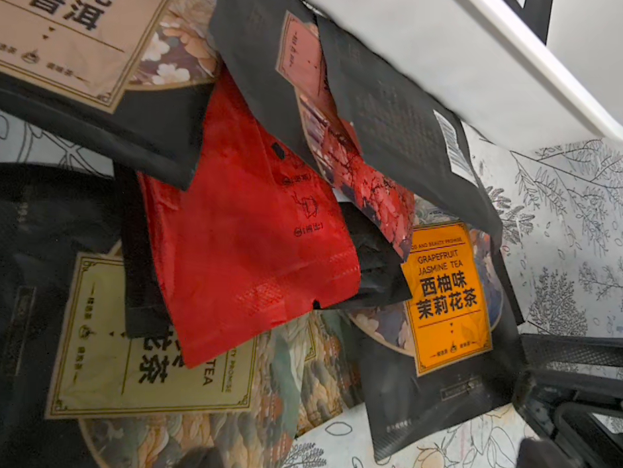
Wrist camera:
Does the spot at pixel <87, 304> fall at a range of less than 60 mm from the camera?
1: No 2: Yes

1

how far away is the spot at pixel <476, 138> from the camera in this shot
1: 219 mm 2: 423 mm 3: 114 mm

1

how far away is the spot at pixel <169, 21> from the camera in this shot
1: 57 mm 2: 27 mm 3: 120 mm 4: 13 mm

3

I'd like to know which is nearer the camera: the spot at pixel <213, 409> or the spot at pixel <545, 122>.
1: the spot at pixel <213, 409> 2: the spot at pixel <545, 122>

1

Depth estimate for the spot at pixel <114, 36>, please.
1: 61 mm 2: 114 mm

2

